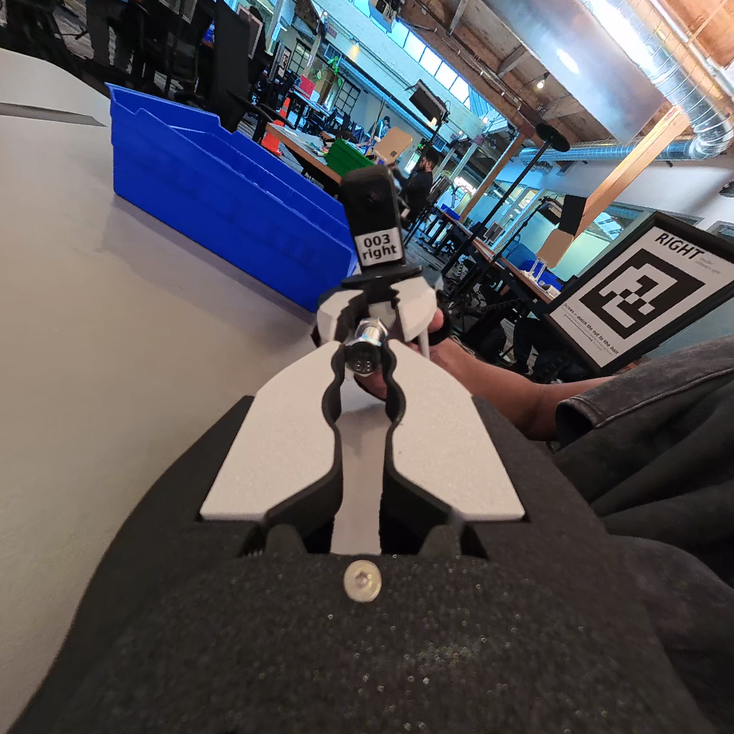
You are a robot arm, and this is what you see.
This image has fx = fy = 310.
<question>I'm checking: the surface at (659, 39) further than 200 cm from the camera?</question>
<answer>yes</answer>
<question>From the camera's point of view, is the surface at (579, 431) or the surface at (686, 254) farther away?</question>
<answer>the surface at (686, 254)</answer>
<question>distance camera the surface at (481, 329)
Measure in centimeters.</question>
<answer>~318.0 cm</answer>
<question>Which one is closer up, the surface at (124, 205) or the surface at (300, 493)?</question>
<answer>the surface at (300, 493)</answer>
